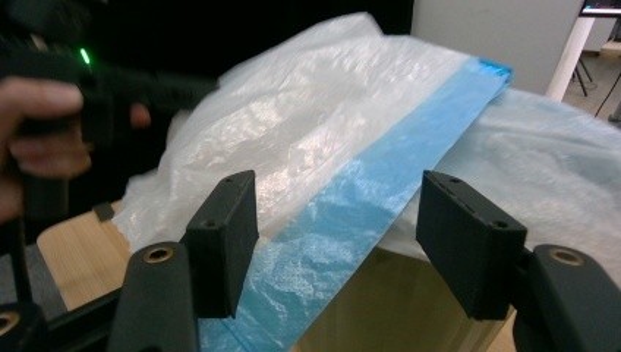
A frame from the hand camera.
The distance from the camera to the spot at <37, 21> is 0.20 metres.
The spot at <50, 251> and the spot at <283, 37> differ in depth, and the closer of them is the spot at <50, 251>.
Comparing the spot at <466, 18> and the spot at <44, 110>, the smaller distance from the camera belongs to the spot at <44, 110>.
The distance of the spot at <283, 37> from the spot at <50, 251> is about 1.20 metres.
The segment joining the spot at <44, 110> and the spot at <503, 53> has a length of 1.87 metres.
